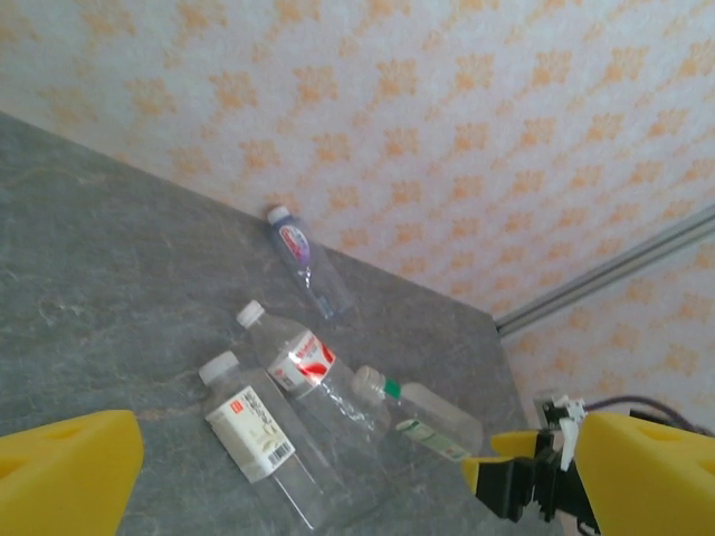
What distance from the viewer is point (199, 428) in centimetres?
44.3

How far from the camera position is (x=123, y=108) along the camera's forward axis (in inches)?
19.97

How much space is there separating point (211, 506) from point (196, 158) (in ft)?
1.343

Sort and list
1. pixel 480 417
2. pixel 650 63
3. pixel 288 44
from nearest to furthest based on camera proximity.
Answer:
pixel 288 44, pixel 650 63, pixel 480 417

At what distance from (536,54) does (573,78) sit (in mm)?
68

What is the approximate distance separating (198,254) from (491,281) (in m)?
0.585

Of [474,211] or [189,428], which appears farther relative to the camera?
[474,211]

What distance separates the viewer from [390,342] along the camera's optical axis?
71.6 centimetres

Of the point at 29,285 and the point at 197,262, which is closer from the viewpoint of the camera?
the point at 29,285

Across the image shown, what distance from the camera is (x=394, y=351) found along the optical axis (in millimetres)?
710

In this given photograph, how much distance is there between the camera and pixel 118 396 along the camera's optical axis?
0.409m

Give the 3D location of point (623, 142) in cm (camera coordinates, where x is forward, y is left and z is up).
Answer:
(62.8, -39.2, 18.3)

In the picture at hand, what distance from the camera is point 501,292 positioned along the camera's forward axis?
0.929m

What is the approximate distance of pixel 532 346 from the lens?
972 millimetres

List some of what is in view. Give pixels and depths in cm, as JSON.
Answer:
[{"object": "green-label bottle", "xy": [419, 413], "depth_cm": 58.6}, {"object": "white-label bottle", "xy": [259, 430], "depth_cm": 43.1}, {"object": "blue-cap bottle", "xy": [304, 259], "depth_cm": 61.3}, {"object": "red-label bottle", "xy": [296, 357], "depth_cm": 49.8}]

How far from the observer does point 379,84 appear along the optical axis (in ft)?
1.703

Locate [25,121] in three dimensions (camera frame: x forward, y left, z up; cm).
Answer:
(49.4, 37.1, 16.8)

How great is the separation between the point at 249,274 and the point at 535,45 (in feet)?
1.465
